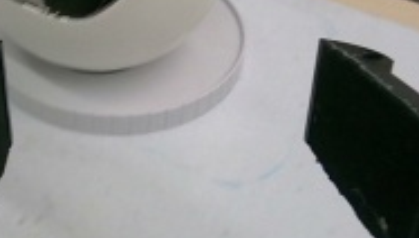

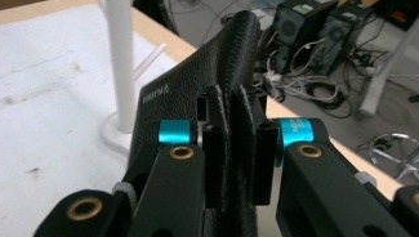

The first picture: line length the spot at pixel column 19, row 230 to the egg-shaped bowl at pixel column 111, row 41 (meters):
0.098
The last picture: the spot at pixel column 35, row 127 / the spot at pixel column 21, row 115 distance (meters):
0.028
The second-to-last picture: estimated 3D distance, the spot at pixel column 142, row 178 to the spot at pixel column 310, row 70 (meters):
0.140
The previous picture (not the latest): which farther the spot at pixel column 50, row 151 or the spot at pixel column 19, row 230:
spot at pixel column 50, row 151
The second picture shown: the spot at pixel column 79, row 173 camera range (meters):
0.290
